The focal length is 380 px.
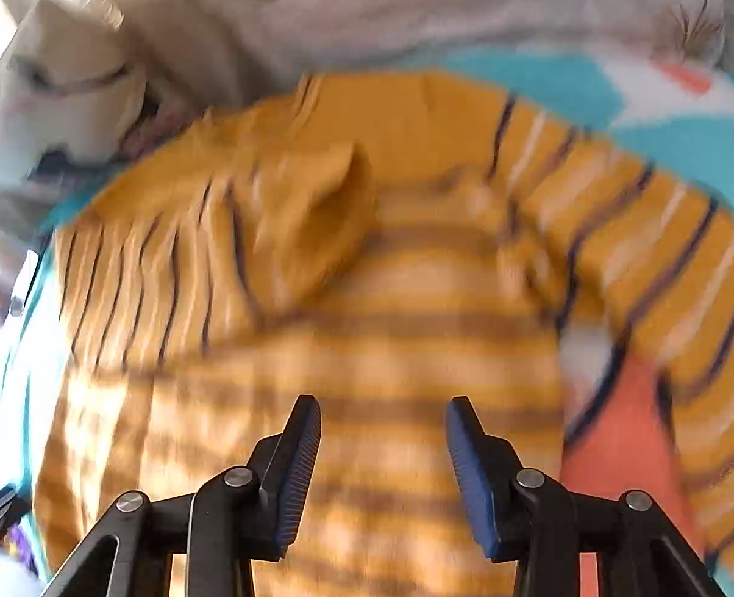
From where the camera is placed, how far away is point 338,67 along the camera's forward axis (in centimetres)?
31.2

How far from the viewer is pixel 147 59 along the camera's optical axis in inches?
11.61

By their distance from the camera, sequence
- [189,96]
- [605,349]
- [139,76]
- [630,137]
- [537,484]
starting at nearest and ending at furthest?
1. [537,484]
2. [605,349]
3. [630,137]
4. [139,76]
5. [189,96]

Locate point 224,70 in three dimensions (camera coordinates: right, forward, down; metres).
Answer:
(-0.170, 0.359, -0.267)

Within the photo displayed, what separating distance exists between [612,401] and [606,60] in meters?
0.275

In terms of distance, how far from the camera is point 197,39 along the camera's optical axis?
0.313 m

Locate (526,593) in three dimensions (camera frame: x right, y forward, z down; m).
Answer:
(0.025, 0.042, 0.047)

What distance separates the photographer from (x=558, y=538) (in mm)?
51

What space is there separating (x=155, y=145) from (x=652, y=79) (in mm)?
539

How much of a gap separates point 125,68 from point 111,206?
14.9 centimetres

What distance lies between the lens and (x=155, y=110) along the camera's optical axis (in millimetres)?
350

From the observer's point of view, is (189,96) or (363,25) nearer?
(363,25)

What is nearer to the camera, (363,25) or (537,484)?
(537,484)

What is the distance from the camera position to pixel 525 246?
186 mm

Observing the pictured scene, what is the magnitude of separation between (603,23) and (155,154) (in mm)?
455

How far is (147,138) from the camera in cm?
38.0

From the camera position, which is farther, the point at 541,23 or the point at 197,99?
the point at 197,99

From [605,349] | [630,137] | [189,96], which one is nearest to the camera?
[605,349]

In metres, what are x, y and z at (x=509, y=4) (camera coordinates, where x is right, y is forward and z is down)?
(0.107, 0.207, -0.228)

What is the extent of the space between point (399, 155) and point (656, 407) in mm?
215

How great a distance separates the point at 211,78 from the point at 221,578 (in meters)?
0.479

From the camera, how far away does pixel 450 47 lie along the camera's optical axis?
0.861 feet

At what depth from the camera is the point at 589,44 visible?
0.221 m
